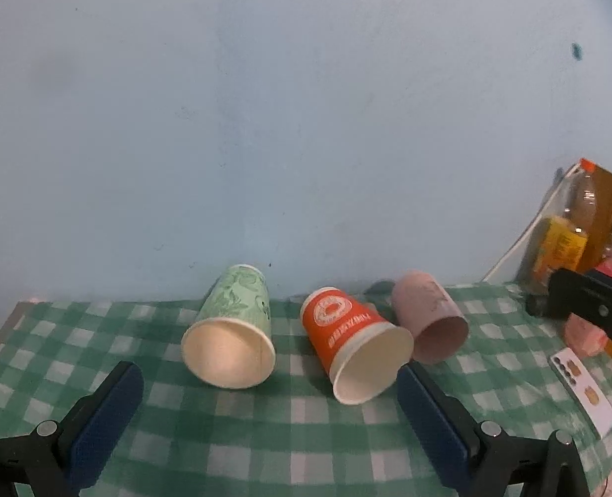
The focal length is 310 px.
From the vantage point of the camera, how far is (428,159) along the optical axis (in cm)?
35.6

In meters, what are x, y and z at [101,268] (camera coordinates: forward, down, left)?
(0.350, 0.023, 0.279)

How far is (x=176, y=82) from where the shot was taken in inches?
10.55

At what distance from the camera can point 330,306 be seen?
0.302m

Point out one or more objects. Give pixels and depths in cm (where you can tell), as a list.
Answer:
- green checked tablecloth (270, 474): 19.6 cm
- blue wall (270, 111): 30.3 cm
- pink mug (432, 323)
- green paper cup (234, 331)
- orange paper cup (353, 347): 23.8 cm

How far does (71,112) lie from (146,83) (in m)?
0.102

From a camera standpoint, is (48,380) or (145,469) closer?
(145,469)

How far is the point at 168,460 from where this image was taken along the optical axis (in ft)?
0.626

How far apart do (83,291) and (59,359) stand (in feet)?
0.428

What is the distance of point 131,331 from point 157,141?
0.230m

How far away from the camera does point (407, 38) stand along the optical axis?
27.8cm

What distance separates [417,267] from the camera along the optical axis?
43.6 centimetres

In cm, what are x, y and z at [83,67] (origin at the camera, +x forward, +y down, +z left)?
(23.0, -21.4, 23.7)

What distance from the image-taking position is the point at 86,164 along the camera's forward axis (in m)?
0.284

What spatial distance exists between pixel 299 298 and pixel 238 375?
0.157m

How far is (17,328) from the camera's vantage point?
0.907ft

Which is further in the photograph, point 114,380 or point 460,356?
point 460,356

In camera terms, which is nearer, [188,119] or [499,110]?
[188,119]
